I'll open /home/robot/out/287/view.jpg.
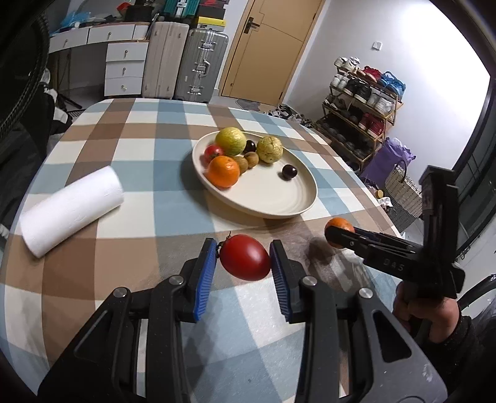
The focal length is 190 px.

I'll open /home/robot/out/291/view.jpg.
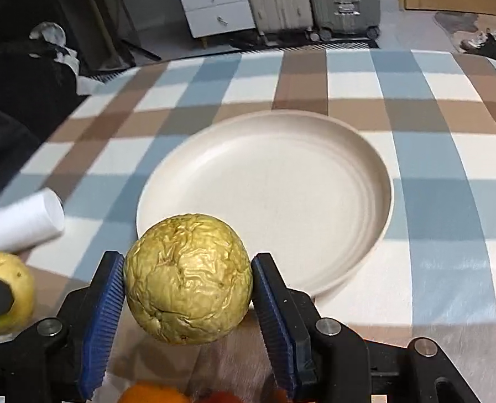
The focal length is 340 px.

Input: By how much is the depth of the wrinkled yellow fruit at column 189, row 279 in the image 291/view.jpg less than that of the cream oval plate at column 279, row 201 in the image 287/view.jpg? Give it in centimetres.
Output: 17 cm
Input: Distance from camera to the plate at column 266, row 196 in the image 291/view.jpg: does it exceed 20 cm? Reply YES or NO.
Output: YES
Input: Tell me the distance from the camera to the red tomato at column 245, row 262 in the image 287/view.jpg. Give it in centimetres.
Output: 11 cm
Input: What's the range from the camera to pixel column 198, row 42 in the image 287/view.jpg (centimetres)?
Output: 113 cm
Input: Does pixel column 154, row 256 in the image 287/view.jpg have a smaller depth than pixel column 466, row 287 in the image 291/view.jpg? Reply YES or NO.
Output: YES
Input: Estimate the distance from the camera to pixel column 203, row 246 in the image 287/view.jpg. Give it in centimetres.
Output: 11 cm
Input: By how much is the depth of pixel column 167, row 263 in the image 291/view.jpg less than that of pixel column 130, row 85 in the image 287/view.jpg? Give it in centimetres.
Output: 109 cm
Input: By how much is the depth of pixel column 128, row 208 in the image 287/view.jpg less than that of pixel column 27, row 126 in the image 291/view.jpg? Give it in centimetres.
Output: 38 cm
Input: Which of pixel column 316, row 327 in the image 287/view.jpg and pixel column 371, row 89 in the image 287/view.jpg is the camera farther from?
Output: Pixel column 371, row 89 in the image 287/view.jpg
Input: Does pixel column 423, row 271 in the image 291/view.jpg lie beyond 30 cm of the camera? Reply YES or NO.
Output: NO
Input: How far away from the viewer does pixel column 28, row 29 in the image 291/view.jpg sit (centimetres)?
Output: 159 cm
